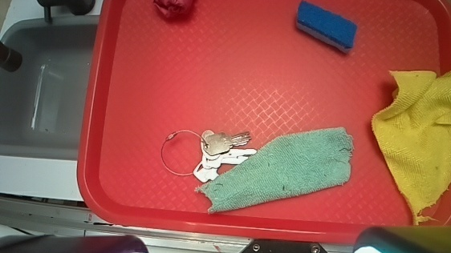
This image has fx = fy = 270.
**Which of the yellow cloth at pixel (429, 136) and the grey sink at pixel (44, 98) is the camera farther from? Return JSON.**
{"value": "grey sink"}

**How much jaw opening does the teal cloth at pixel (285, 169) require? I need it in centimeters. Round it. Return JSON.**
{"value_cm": 6}

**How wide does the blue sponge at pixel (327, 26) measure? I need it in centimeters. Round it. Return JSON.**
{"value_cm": 3}

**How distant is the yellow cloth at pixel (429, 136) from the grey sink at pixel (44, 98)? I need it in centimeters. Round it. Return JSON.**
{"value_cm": 44}

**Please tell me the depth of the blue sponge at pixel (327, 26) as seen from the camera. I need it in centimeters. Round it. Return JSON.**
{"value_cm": 28}

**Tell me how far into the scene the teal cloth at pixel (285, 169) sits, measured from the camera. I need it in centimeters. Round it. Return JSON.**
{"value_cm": 28}

